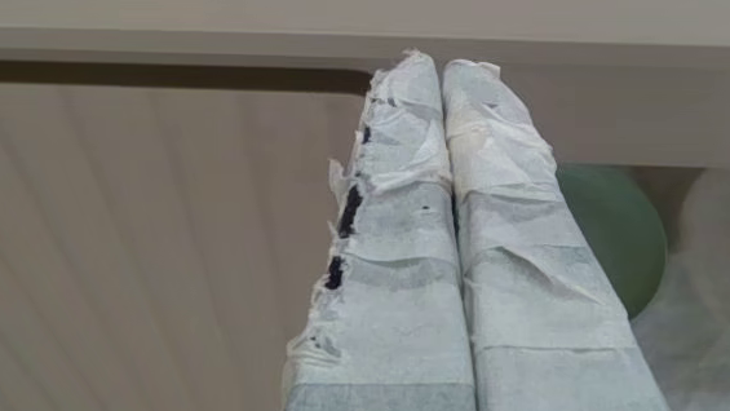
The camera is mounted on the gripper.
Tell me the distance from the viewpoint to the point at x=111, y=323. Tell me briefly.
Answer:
Maybe 58.7 cm.
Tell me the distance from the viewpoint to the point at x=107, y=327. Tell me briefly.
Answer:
Maybe 59.1 cm.
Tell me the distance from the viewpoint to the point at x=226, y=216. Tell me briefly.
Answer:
Maybe 47.2 cm.
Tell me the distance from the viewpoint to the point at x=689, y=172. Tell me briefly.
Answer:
Maybe 83.5 cm.
